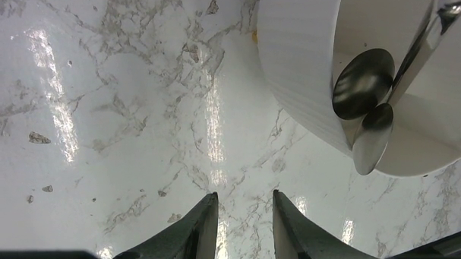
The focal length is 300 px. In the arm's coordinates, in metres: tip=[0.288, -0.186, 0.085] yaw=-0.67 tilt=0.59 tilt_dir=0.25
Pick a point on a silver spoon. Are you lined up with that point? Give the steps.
Silver spoon: at (449, 2)
Where the gripper would land: (204, 147)
Offset right in the image ≈ 0.012 m
Offset up in the image ≈ 0.083 m
Image right, in the arm's axes = (cos(yaw), sin(yaw)) = (cos(-0.67), sin(-0.67)) = (0.784, -0.621)
Image up, in the arm's axes = (-sin(yaw), cos(yaw)) = (0.621, 0.784)
Move = offset right × image right + offset up × image up = 0.012 × (0.784, -0.621) + 0.083 × (0.621, 0.784) = (0.061, 0.058) m
New position = tip + move = (0.288, -0.186) + (0.061, 0.058) = (0.349, -0.128) m
Length of the move = √(0.061² + 0.058²) = 0.084 m
Lined up (within 0.02 m)? 0.084 ≥ 0.02, so no
